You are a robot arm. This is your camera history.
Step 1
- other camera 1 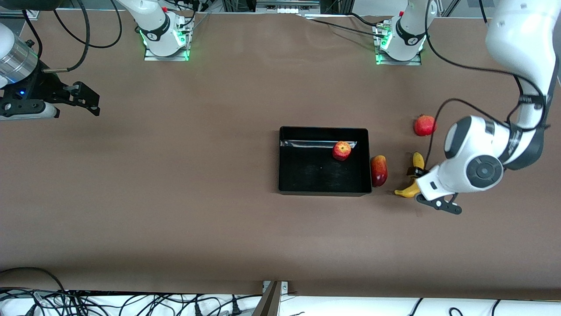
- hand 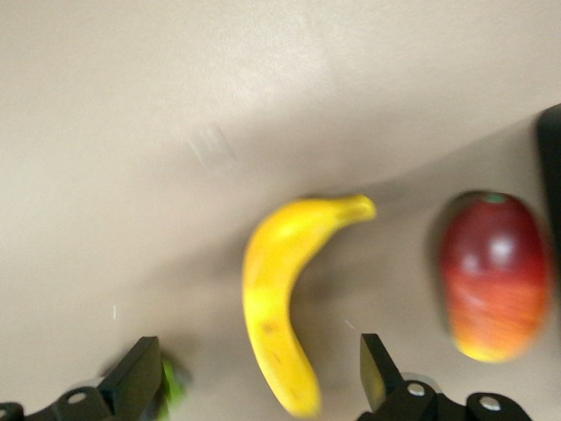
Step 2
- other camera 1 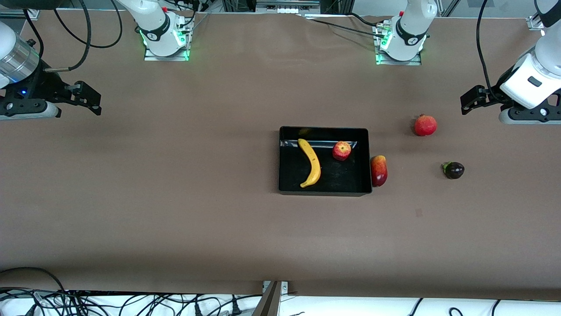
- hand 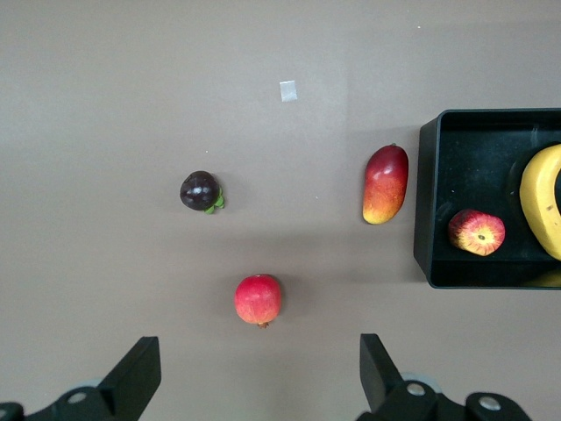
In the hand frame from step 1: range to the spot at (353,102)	22 centimeters
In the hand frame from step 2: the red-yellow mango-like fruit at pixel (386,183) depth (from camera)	49 centimeters
